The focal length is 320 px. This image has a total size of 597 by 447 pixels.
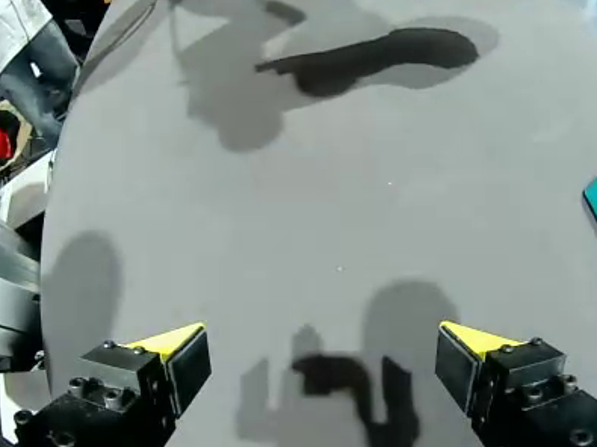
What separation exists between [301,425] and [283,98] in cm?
31.6

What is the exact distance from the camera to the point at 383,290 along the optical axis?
0.238 metres

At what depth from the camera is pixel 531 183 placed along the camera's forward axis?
0.246 m

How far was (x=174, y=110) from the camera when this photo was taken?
1.181 feet

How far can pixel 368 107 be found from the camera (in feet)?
1.017

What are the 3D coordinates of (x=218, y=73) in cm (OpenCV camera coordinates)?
(-10.6, -19.3, 37.4)

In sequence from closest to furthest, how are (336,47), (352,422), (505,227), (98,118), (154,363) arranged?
(154,363) < (352,422) < (505,227) < (336,47) < (98,118)

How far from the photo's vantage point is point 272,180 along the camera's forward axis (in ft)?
0.966

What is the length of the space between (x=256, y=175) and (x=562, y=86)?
15.94 inches

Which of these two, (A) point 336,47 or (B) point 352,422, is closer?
(B) point 352,422

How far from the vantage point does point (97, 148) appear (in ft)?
1.198

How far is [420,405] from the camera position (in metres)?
0.198

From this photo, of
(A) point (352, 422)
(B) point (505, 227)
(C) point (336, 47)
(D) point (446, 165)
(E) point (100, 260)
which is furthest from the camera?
(C) point (336, 47)

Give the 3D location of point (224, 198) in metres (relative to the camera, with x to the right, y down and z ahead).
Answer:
(-0.070, -0.023, 0.296)

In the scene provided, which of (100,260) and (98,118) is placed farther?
(98,118)

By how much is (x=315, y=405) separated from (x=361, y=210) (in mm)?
163

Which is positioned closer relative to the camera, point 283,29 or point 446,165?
point 446,165

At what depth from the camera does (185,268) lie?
27.5 centimetres

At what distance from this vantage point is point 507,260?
226 millimetres

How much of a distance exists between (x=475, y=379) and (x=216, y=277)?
225 millimetres

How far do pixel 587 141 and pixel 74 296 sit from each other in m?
0.606

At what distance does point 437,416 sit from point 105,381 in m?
0.223

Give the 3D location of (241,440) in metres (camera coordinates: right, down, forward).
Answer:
(-0.048, 0.171, 0.208)
